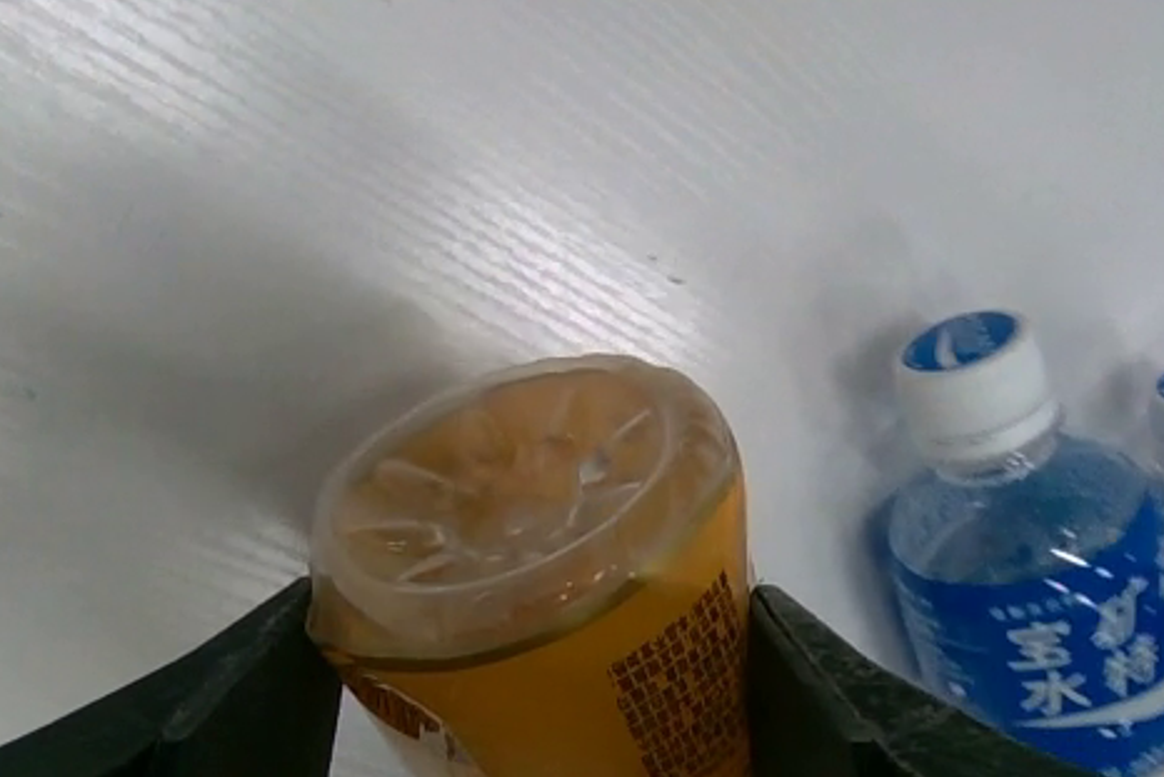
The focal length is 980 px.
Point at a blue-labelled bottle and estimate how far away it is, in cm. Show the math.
Pixel: (1035, 580)
Edge pixels: (898, 593), (1161, 525)
Size in the image = √((1161 - 898)² + (593 - 525)²) = 272 px
Real size ≈ 5.8 cm
Distance from the camera = focal length × real size / size in the image = 980 × 5.8 / 272 = 20.9 cm
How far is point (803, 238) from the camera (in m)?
0.218
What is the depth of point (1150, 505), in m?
0.212
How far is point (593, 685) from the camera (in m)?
0.118
